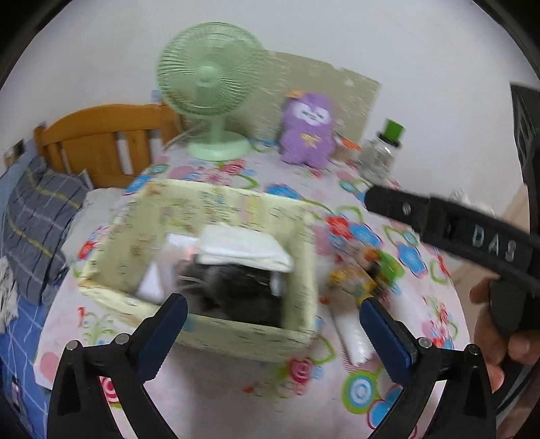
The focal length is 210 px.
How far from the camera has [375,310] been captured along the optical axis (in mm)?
89

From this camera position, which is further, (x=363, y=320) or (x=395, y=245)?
(x=395, y=245)

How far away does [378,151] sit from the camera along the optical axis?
463mm

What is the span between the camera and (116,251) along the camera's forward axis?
162mm

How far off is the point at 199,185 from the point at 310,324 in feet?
0.60

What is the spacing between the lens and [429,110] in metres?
0.44

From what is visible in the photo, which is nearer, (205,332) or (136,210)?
(205,332)

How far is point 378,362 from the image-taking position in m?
0.20

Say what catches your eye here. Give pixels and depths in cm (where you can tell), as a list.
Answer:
- yellow soft packet (358, 280): 25.9 cm
- green lid (394, 130): 41.2 cm
- wooden headboard (101, 138)
- green desk fan (209, 88): 30.0 cm
- plaid pillow (37, 216)
- purple plush toy (309, 130): 45.6 cm

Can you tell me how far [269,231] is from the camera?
251mm

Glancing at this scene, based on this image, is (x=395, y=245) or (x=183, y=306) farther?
(x=395, y=245)

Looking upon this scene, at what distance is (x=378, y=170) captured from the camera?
0.49m

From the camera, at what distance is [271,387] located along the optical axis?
173 mm

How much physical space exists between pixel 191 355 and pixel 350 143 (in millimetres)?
571

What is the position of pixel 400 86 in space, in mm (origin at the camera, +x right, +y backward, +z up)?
(389, -412, 452)

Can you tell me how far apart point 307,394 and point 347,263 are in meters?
0.18

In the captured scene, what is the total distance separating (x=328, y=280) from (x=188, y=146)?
46.9 cm

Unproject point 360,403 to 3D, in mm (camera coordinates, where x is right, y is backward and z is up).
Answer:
(101, -163, -191)
